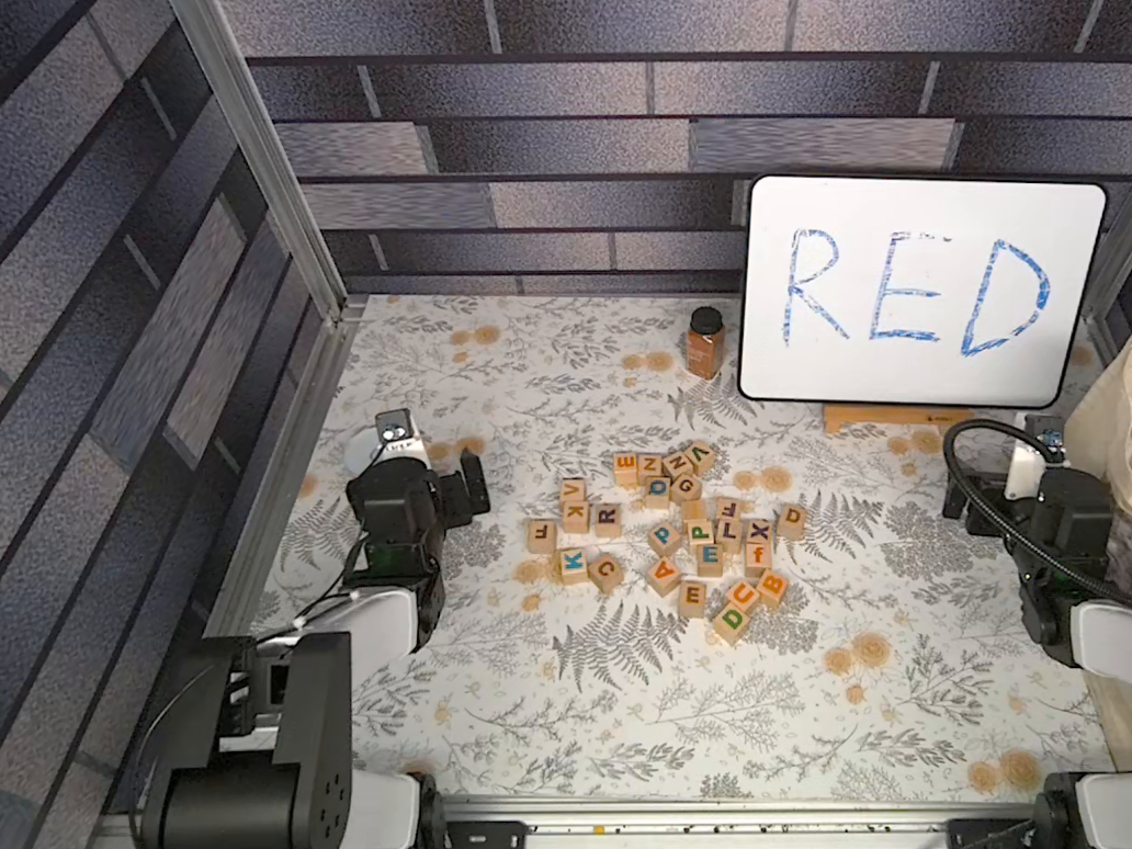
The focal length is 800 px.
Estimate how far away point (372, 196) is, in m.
1.127
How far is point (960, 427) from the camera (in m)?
0.750
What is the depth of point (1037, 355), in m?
0.993
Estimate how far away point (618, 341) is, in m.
1.186
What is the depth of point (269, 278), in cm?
110.4
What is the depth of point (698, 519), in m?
0.967
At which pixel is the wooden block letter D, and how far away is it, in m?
(729, 623), 0.881 m
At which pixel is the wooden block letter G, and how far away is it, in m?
(606, 570), 0.919 m
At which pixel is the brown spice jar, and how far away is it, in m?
(705, 338), 1.081 m
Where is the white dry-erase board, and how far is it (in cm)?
(856, 290), 98.0 cm
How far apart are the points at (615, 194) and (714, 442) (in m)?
0.381
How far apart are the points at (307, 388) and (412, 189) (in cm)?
34.3
